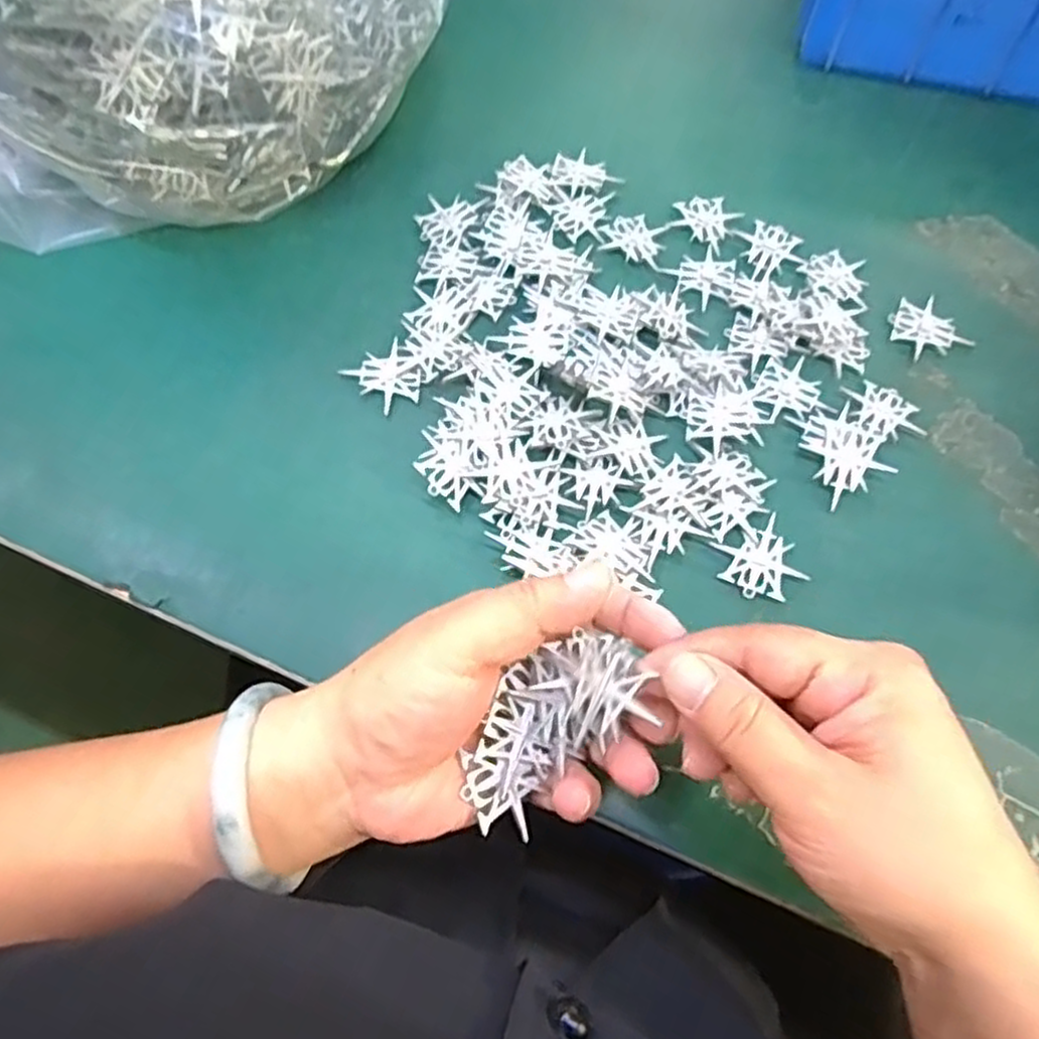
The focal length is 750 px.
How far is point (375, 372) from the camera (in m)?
0.357
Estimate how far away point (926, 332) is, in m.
0.375
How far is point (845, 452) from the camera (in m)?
0.340
